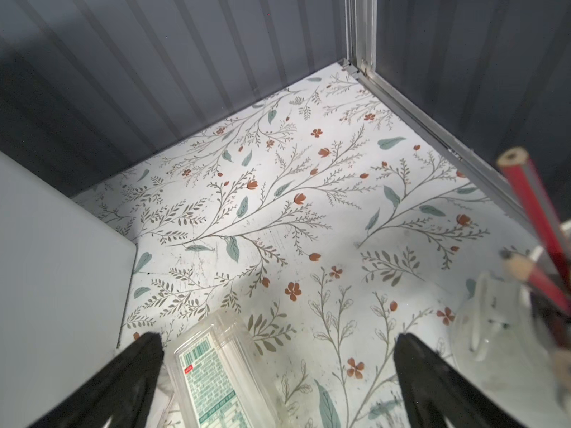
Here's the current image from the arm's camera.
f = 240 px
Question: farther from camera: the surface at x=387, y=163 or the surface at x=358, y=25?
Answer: surface at x=358, y=25

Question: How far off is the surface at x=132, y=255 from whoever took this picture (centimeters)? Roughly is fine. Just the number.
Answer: 31

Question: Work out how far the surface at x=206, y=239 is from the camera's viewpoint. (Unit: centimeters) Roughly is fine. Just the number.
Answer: 30

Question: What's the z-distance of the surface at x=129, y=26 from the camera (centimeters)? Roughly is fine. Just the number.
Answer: 32

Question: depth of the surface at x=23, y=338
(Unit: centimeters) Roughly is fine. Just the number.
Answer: 18

